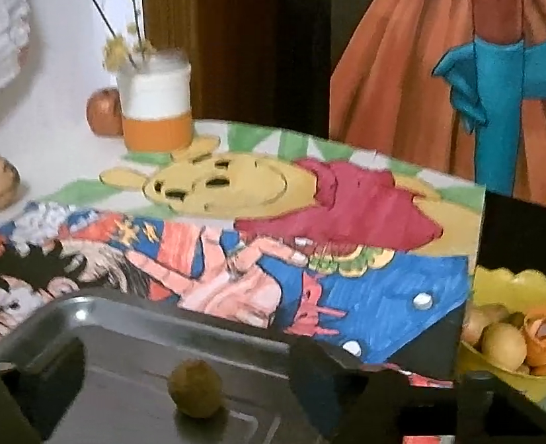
At what distance from the camera does the surface at (x=117, y=59) appear, in cm? Just the number.
Answer: 42.3
Which is at less depth: the surface at (x=412, y=258) or the surface at (x=253, y=46)?
Answer: surface at (x=412, y=258)
Say whether the surface at (x=20, y=291) is located less than 76 cm from the camera that shot this.
Answer: yes
which one is more distant the surface at (x=178, y=372) or the surface at (x=184, y=273)
Answer: surface at (x=184, y=273)
quick q: the surface at (x=453, y=246) under 70 cm from the cam?
Answer: yes
Any idea how far the surface at (x=117, y=59) is from the surface at (x=178, y=372), in cm? Just the number.
Answer: 31.4
